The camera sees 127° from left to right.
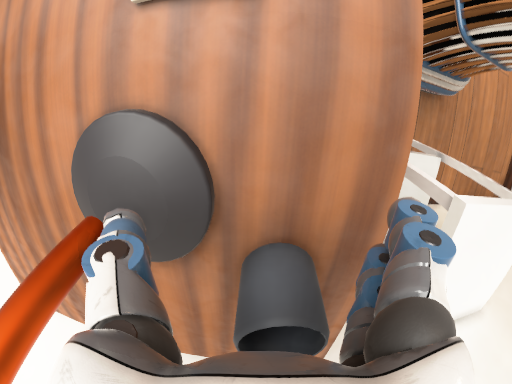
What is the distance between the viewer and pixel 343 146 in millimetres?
154

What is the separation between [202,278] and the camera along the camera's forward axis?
214 mm

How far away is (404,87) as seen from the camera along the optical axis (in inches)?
5.21

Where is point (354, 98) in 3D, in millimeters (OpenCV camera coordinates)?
(68, -64, 140)

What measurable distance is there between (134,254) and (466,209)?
1.224ft

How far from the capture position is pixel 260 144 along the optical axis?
0.513 ft

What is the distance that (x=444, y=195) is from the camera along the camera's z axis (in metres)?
0.281

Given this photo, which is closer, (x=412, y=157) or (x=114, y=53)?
(x=114, y=53)

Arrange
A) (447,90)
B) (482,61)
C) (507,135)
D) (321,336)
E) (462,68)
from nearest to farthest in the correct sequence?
(321,336), (482,61), (462,68), (447,90), (507,135)

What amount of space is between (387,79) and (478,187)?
1.553 metres

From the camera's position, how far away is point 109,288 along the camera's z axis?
55 mm

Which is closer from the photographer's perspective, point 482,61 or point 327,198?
point 327,198

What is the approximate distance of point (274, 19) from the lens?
120 millimetres

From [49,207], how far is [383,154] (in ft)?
1.108

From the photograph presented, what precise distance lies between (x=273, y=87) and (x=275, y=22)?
0.045 m

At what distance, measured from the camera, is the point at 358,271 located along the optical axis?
205 mm

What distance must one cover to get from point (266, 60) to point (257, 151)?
0.063 m

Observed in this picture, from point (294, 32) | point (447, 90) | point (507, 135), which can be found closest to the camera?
point (294, 32)

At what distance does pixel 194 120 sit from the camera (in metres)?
0.150

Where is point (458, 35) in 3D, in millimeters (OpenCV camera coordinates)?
(533, -412, 334)

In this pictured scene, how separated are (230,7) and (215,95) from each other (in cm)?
6.3

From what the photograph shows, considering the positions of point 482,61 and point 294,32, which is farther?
point 482,61

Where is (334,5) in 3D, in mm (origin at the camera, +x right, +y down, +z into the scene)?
(52, -124, 112)
